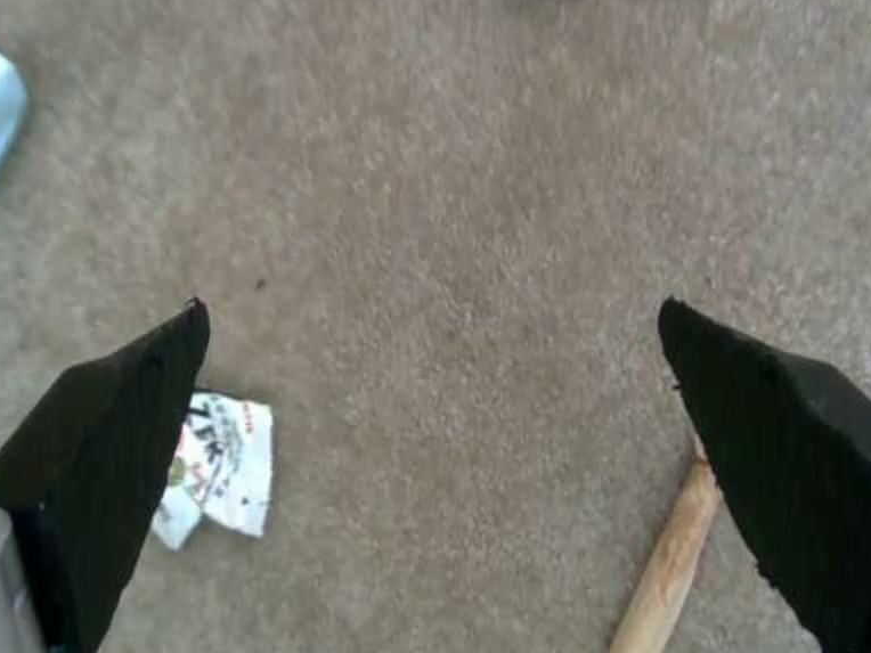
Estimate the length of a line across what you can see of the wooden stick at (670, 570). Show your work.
Physical size ~ 2.0 cm
Edges: (648, 561), (692, 579)
Apparent size = sqrt((692 - 648)**2 + (579 - 561)**2) = 48 px
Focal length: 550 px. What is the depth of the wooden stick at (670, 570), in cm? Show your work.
Depth = focal length * physical size / apparent size = 550 * 2.0 / 48 = 22.9 cm
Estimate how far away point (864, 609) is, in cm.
7.3
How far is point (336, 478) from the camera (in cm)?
26.9
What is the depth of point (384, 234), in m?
0.280
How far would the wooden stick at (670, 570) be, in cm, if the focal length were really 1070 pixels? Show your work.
Depth = focal length * physical size / apparent size = 1070 * 2.0 / 48 = 44.6 cm
